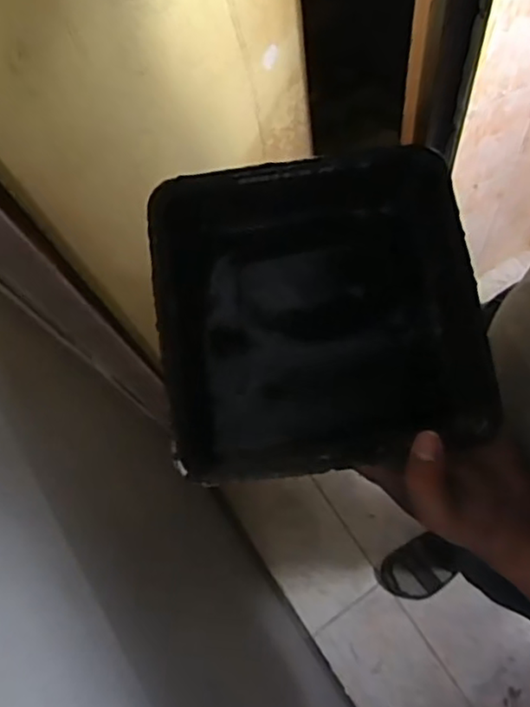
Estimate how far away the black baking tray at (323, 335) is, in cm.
42.9
